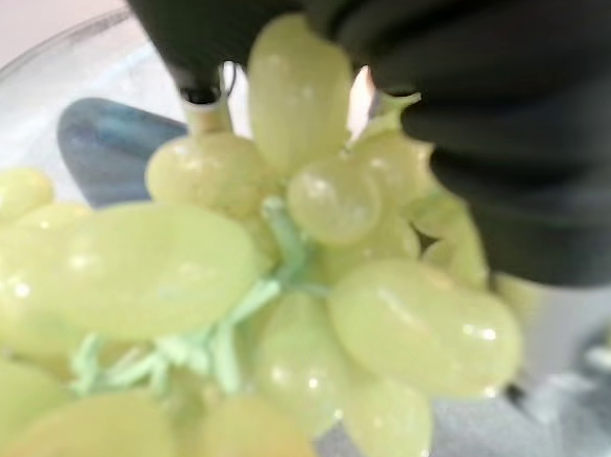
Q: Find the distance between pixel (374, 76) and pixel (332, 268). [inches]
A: 2.2 inches
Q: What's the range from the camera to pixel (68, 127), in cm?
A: 28.2 centimeters
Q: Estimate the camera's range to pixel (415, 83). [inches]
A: 2.5 inches
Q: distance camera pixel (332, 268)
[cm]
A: 10.4 centimeters
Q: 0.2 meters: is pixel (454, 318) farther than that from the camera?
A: nope
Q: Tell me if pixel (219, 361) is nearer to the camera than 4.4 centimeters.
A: nope
